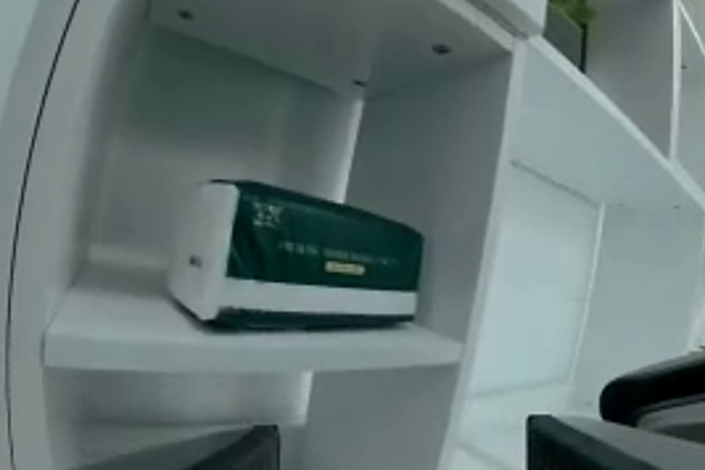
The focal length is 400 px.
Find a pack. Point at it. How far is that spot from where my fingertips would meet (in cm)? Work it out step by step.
Where the fingertips would meet: at (421, 421), depth ≈ 11.0 cm
Pack: at (297, 257), depth ≈ 22.6 cm
Forward = object depth - fingertip depth = 22.6 - 11.0 = 11.6 cm
Right of the fingertips ≈ -6.4 cm
Down from the fingertips ≈ -4.2 cm
Straight-line distance = sqrt(forward^2 + right^2 + down^2) = sqrt(11.6^2 + (-6.4)^2 + (-4.2)^2) = 13.9 cm
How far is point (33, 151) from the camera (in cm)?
13.0
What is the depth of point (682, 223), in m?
0.75
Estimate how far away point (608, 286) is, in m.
0.87
